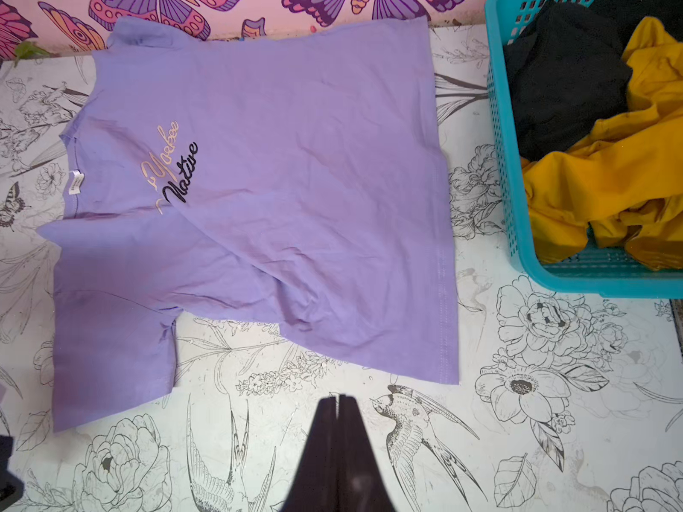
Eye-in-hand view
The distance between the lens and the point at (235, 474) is 34.8 centimeters.
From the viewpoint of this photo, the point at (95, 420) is 38.1 centimeters away.
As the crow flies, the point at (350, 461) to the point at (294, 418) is 32.5 centimeters.
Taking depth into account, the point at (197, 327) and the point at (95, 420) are 17.1 centimeters apart.
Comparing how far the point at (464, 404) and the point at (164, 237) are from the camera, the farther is the point at (164, 237).
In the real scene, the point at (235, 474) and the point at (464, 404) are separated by 28.3 centimeters, point to point.
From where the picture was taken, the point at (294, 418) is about 35.6 centimeters away.
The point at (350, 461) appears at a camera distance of 6.9 centimeters.
